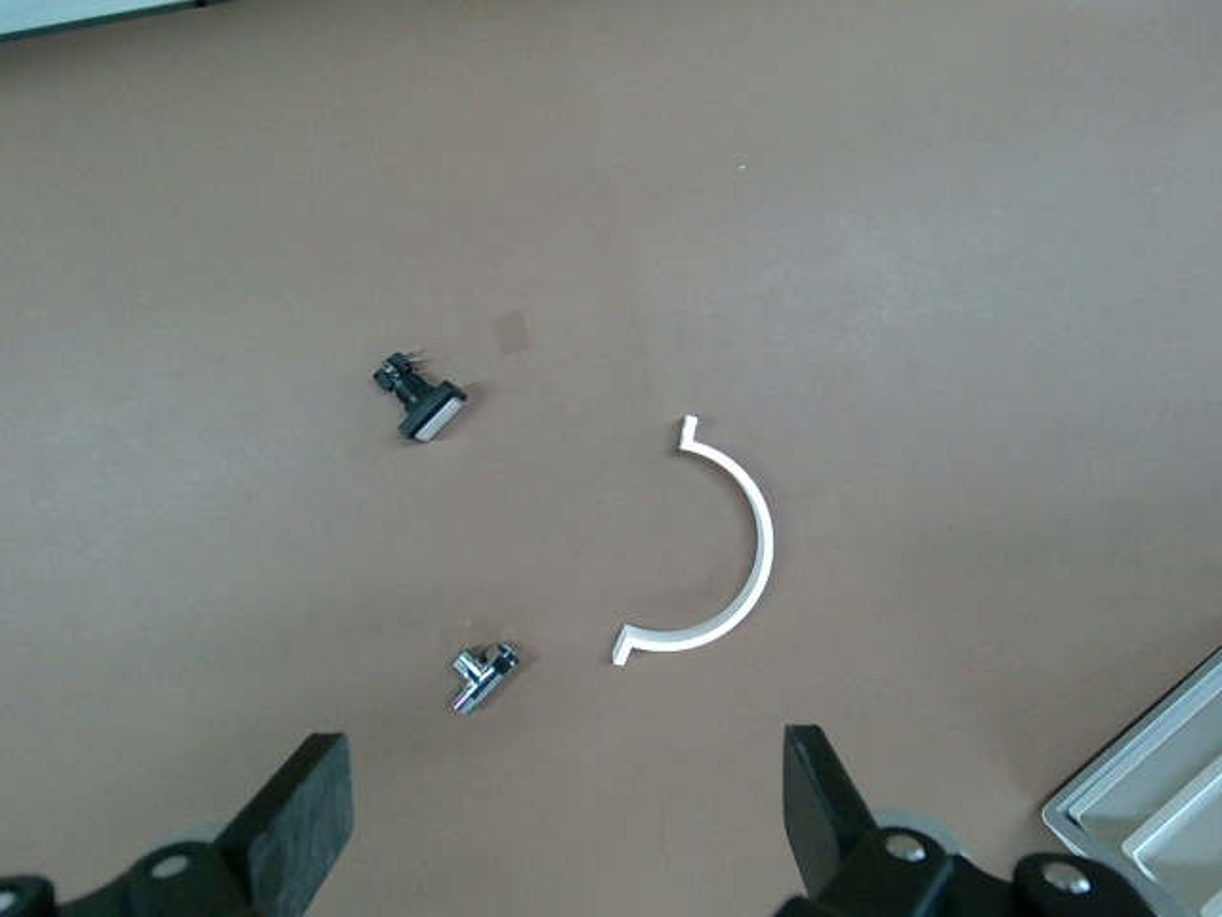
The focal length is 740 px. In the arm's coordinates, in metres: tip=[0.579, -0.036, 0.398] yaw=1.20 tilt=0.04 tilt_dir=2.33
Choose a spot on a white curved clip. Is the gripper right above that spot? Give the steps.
White curved clip: at (634, 639)
Where the gripper would land: (595, 519)
Gap right in the image ≈ 0.028 m
Gap up in the image ≈ -0.090 m
Image right, in the arm's axes = (cos(yaw), sin(yaw)) = (cos(1.20), sin(1.20)) = (0.362, 0.932)
Image up, in the arm's axes = (-sin(yaw), cos(yaw)) = (-0.932, 0.362)
Move = gap right · image right + gap up · image up = 0.028 · (0.362, 0.932) + (-0.090) · (-0.932, 0.362) = (0.094, -0.006) m
Goal = tip + move = (0.579, -0.036) + (0.094, -0.006) = (0.673, -0.042) m
Length of the move = √(0.094² + (-0.006)²) = 0.094 m
Lined up (within 0.02 m)? 0.094 ≥ 0.02, so no
